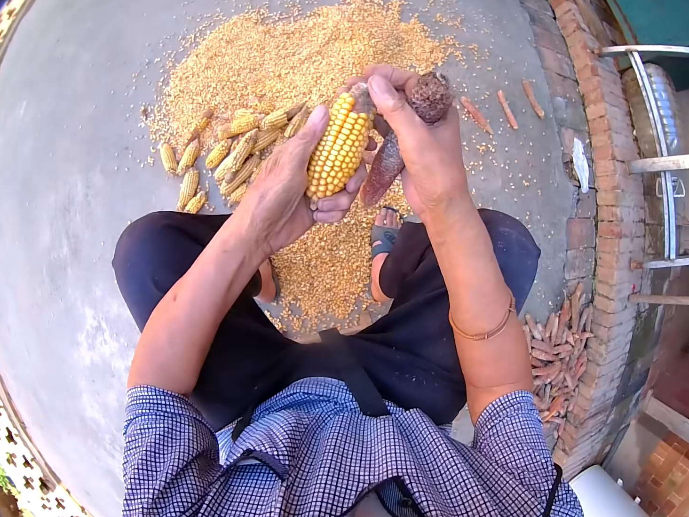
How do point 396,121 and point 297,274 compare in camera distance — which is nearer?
point 396,121

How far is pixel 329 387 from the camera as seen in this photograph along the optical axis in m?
0.352

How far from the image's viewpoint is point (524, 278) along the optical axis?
284 mm

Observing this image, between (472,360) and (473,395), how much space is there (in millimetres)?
53

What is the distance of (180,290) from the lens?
9.52 inches

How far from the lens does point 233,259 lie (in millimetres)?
239

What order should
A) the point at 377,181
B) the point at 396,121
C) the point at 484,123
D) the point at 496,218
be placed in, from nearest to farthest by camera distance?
the point at 396,121 → the point at 377,181 → the point at 496,218 → the point at 484,123

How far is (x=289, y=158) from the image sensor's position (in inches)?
8.23

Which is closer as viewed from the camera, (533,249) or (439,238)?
(439,238)

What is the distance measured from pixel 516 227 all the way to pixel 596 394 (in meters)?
1.133

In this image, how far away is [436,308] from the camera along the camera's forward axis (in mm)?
352

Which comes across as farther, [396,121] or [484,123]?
[484,123]

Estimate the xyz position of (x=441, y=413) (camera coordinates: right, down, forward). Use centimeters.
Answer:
(13.7, 22.6, 36.0)

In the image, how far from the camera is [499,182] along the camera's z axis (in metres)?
0.748

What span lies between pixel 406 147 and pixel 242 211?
0.447ft

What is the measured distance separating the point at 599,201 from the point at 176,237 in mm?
1203

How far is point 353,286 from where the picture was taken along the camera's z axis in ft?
2.538

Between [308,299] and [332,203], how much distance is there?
1.828 feet

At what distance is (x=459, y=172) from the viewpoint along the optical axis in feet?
0.658

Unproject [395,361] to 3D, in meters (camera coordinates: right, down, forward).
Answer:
(0.067, 0.140, 0.371)

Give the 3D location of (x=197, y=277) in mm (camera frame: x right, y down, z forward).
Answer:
(-132, 16, 236)

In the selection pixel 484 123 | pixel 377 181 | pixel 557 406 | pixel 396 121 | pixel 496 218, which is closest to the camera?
pixel 396 121

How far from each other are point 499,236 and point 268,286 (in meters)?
0.547
